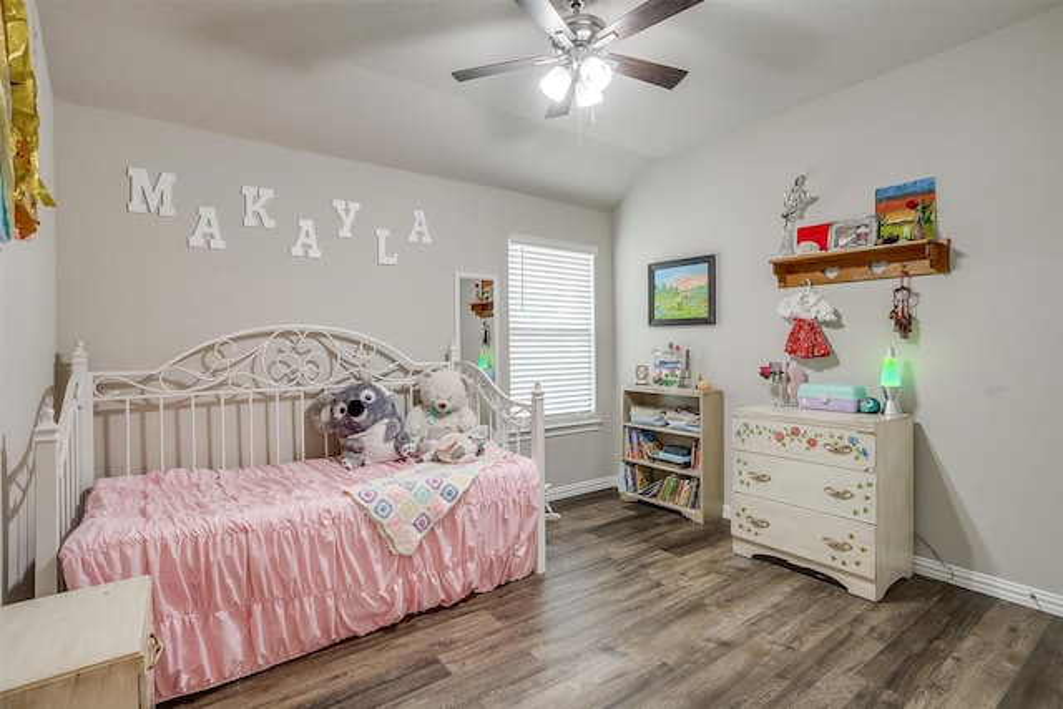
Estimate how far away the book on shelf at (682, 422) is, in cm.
349.5
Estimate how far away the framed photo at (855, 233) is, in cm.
274.1
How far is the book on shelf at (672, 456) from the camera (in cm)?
353.5
